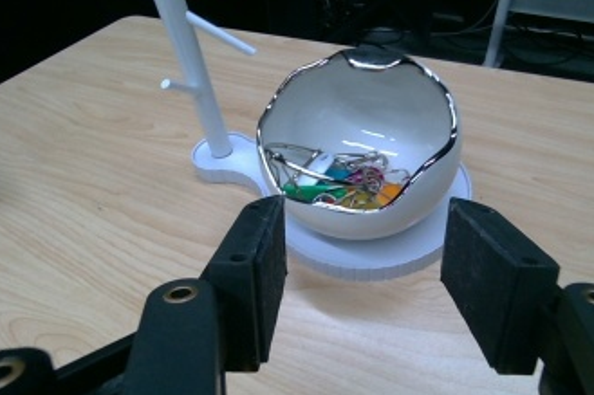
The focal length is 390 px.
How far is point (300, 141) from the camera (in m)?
0.299
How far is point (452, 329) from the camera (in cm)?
25.0
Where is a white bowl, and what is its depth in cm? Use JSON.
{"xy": [363, 105], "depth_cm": 30.5}
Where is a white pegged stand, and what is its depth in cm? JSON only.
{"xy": [380, 258], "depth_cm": 27.3}
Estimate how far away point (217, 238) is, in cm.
31.8
